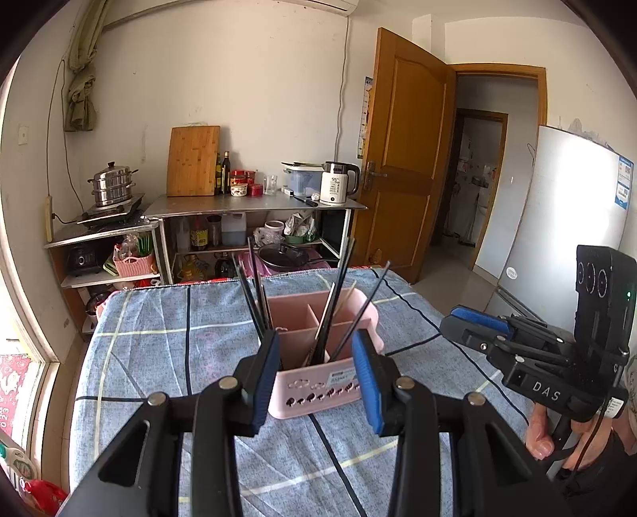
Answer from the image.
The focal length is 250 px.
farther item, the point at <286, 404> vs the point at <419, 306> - the point at <419, 306>
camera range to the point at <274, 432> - 268 mm
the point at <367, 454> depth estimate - 248 mm
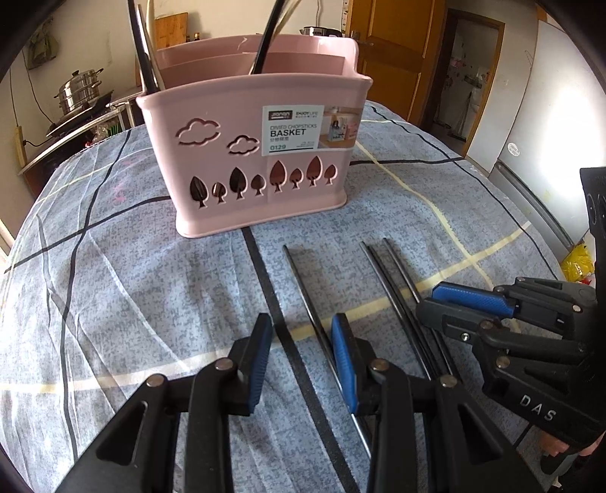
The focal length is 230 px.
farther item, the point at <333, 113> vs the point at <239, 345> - the point at <333, 113>
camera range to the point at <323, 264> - 153 mm
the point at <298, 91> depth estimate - 107 mm
